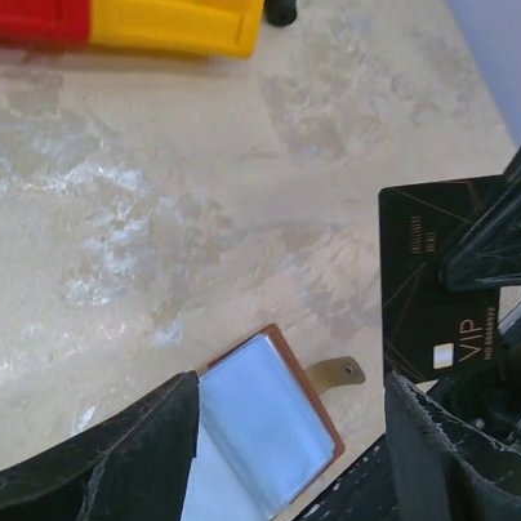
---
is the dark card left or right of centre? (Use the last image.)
right
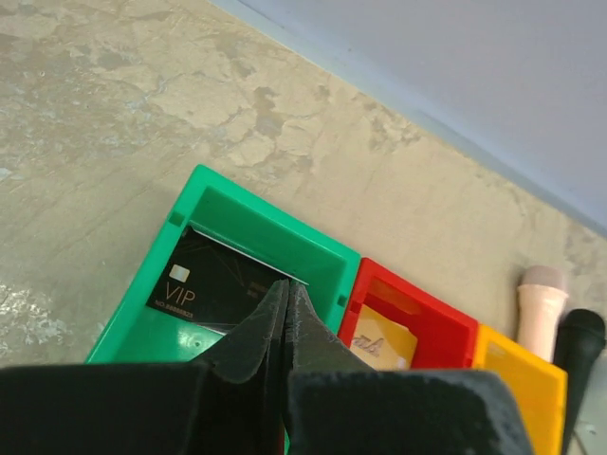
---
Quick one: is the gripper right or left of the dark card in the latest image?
right
